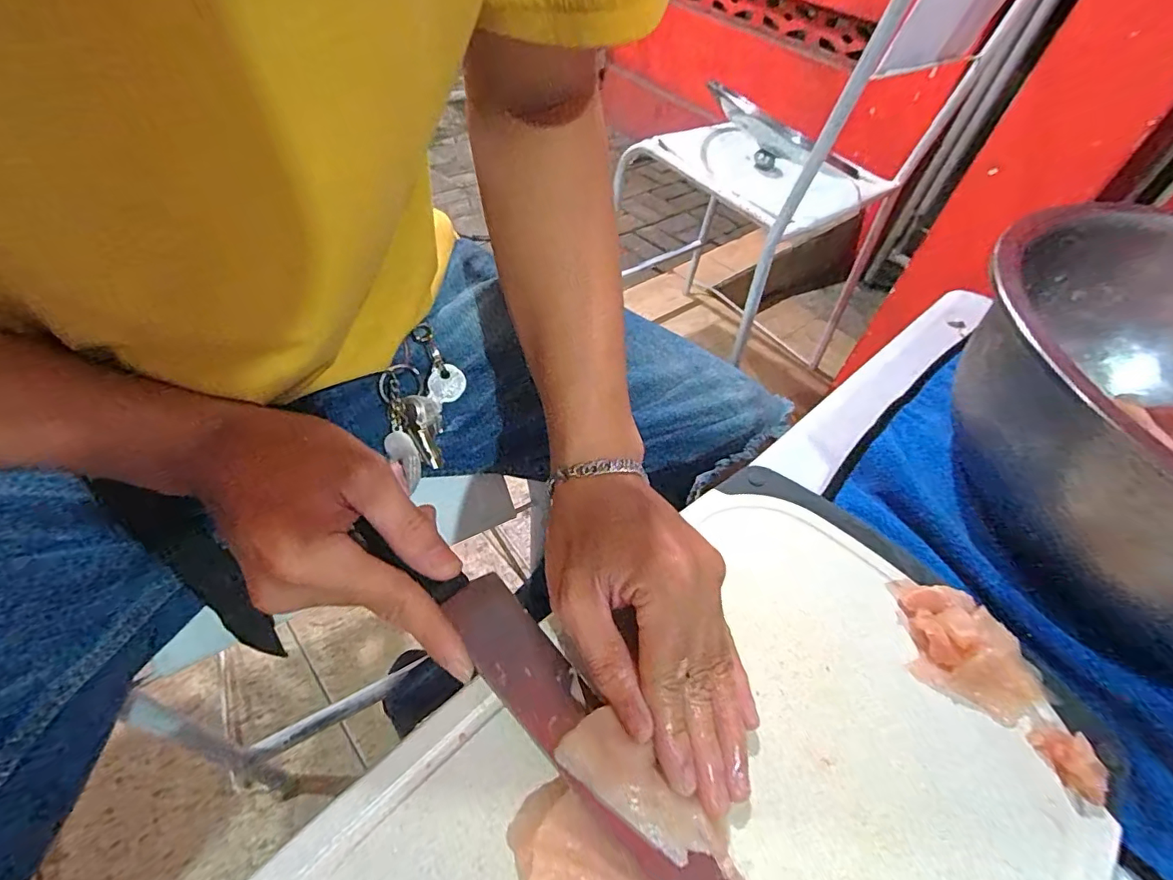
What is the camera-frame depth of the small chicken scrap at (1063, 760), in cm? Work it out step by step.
Edges: (1039, 725), (1102, 806)
Real span parallel to the image plane ≈ 4.7 cm
Apparent span = sqrt((1102 - 1039)^2 + (806 - 725)^2) = 103 px
Focal length ≈ 520 px
Depth = focal length * real span / apparent span = 520 * 4.7 / 103 = 23.7 cm
